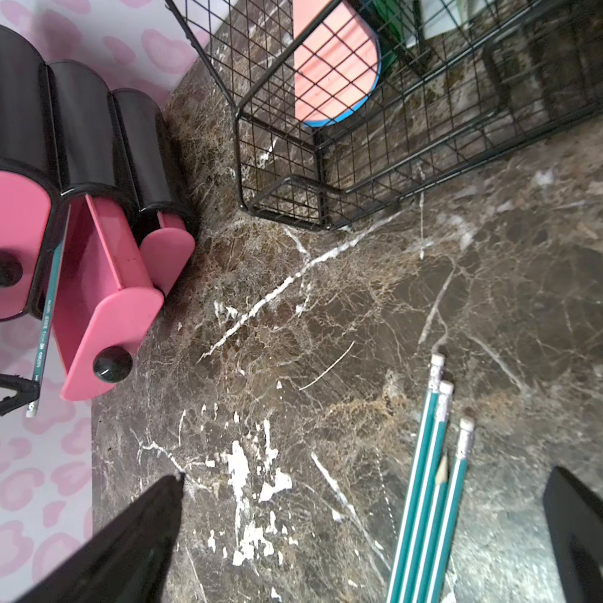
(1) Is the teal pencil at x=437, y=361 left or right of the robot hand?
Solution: My answer: right.
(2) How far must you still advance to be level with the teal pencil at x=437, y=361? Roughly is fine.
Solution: 0.09 m along the approach axis.
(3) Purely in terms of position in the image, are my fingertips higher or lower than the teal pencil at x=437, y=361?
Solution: The fingertips are lower in the image.
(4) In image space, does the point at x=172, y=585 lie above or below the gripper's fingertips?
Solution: In the frame, the point at x=172, y=585 is below the gripper's fingertips.
